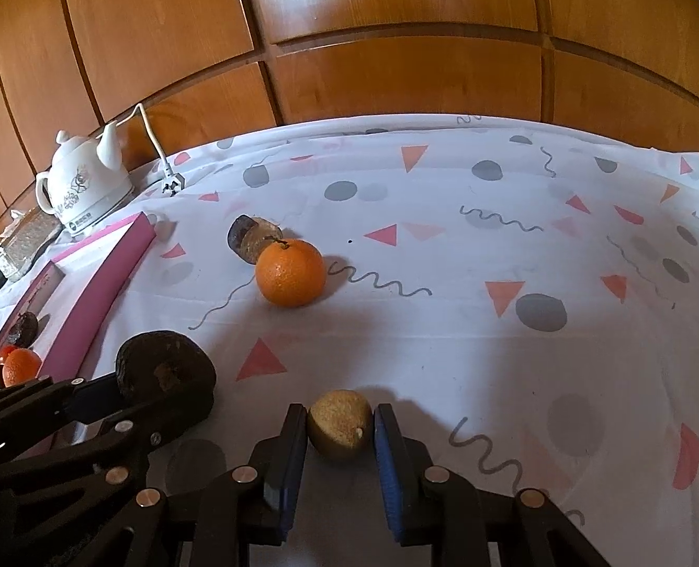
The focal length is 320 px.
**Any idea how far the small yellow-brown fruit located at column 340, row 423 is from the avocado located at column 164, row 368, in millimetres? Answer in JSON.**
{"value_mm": 81}

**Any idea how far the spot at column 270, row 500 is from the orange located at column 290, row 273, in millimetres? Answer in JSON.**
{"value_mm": 121}

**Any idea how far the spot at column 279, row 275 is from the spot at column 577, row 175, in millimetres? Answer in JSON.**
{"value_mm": 294}

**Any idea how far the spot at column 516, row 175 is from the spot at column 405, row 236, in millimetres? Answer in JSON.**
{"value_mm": 147}

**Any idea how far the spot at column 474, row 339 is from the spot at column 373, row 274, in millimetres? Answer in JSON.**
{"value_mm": 75}

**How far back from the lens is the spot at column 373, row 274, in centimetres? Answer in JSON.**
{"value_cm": 19.8}

